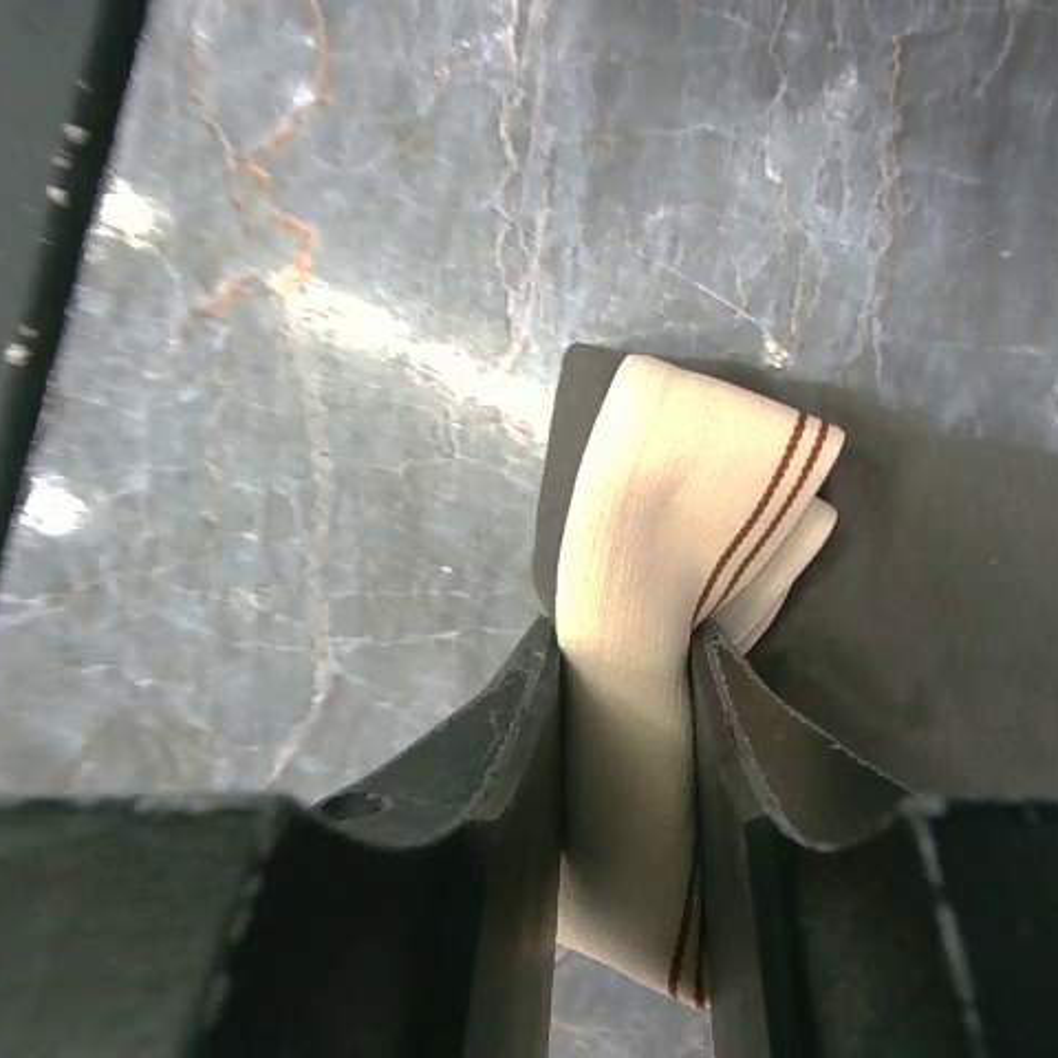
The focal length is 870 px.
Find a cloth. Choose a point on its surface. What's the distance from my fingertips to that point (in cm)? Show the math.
Where the fingertips would meet: pixel (630, 651), depth ≈ 14.9 cm
Cloth: pixel (693, 519), depth ≈ 13.1 cm
Ahead = object depth - fingertip depth = 13.1 - 14.9 = -1.8 cm
Right of the fingertips ≈ 1.0 cm
Down from the fingertips ≈ -2.3 cm
Total distance = sqrt(ahead^2 + right^2 + down^2) = sqrt((-1.8)^2 + 1.0^2 + (-2.3)^2) = 3.1 cm
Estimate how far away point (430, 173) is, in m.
0.148
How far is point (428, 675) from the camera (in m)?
0.171
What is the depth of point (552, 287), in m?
0.149
